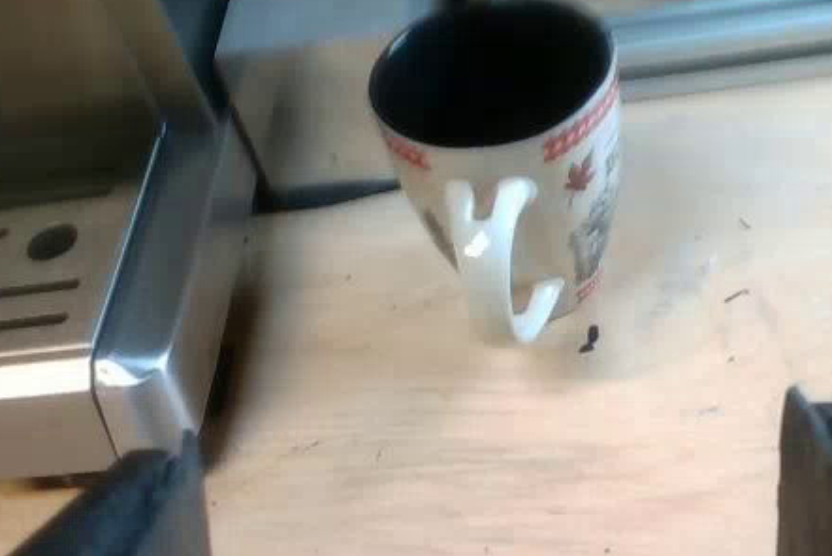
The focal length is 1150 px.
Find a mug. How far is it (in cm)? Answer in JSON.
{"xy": [511, 163], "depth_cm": 35.4}
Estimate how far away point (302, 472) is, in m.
0.404
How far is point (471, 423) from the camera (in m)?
0.404
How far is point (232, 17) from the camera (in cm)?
46.3
